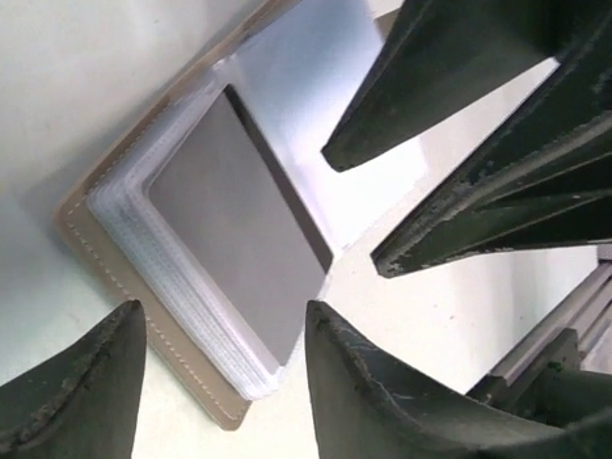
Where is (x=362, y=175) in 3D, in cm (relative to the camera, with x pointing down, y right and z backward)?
(-2.4, 2.4, -25.4)

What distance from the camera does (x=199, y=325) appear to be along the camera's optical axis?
0.172 meters

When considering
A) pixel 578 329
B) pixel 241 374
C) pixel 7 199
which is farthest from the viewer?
pixel 578 329

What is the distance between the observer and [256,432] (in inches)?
8.41

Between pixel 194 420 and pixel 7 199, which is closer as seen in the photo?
pixel 7 199

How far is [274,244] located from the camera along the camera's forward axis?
197 millimetres

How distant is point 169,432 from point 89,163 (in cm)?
9.1

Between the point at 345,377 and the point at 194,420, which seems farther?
the point at 194,420

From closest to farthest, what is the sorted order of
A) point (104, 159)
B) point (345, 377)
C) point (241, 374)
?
point (345, 377) < point (104, 159) < point (241, 374)

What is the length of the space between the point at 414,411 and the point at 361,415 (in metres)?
0.011

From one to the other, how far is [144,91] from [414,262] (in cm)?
9.7

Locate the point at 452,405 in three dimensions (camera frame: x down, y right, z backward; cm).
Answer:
(2.5, 2.0, -8.2)

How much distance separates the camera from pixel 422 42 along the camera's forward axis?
0.165 metres

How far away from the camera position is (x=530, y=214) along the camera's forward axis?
166mm

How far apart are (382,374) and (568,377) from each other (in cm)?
42.8

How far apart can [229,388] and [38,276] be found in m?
0.079

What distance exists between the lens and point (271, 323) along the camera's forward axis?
0.634ft

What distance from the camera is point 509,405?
1.361 ft

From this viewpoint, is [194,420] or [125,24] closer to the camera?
[125,24]

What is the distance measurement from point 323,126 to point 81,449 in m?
0.164

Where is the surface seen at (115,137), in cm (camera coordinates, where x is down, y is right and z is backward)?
(-2.8, -5.7, -16.3)

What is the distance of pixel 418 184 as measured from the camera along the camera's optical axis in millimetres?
316

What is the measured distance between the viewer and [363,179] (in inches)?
10.00
